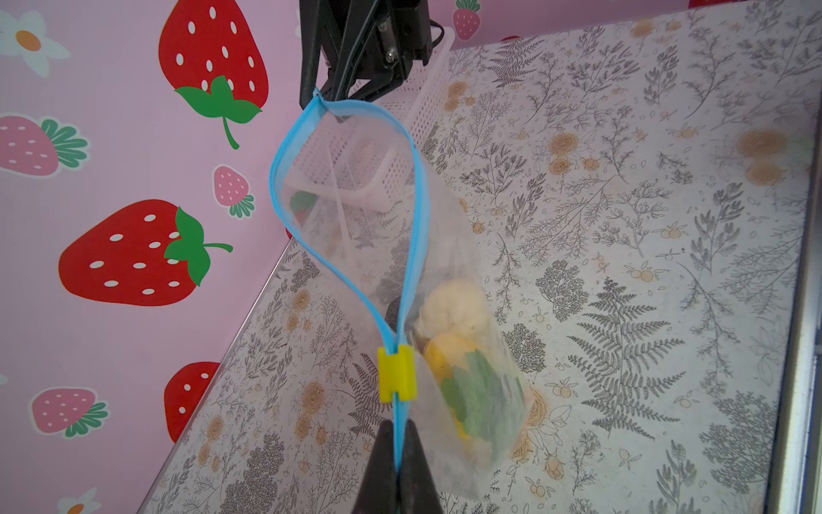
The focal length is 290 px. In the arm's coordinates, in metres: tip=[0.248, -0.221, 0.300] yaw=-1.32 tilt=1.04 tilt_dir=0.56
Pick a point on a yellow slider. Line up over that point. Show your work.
Yellow slider: at (396, 373)
Where the gripper would land: (516, 436)
Offset right in the image ~ 0.012 m, after correcting for the viewing angle (in raw pixels, the point is left of the landing spot)
Offset up in the image ~ 0.014 m
Image right, in the arm's axes = (cos(yaw), sin(yaw)) = (cos(-1.32), sin(-1.32)) = (0.248, -0.969)
Image up, in the arm's axes = (-sin(yaw), cos(yaw)) = (0.969, 0.248)
Move = offset right * image right + offset up * image up = 0.012 * (0.248, -0.969) + 0.014 * (0.969, 0.248) = (0.017, -0.008) m
New position = tip + move = (0.248, -0.221) + (0.017, -0.008) = (0.265, -0.229) m
Length of the move = sqrt(0.017**2 + (-0.008)**2) = 0.019 m
Lined up to begin with (within 0.02 m)? 0.019 < 0.02, so yes
